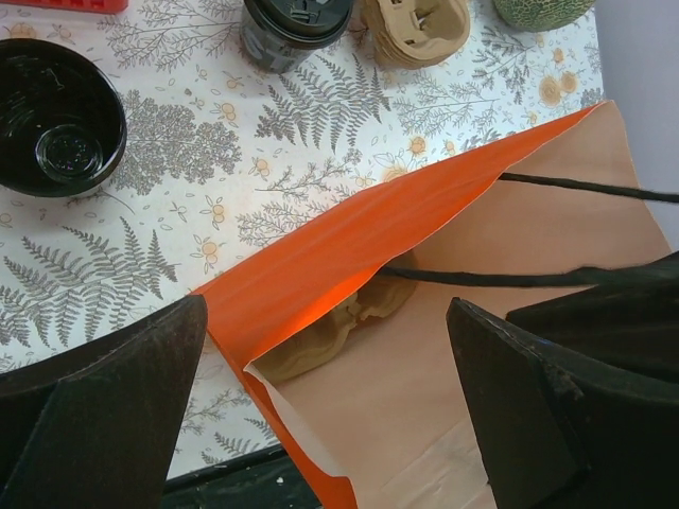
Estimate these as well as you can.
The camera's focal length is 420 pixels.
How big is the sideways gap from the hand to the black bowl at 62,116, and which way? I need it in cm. Looks like 20.3 centimeters to the left.
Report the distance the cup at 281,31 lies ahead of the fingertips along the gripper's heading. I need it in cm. I'd say 24.8 centimeters.
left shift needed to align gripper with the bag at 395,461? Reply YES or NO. NO
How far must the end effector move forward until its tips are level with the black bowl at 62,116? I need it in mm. 197 millimeters or so.
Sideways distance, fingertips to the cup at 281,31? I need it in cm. Just about 3.8 centimeters to the left.
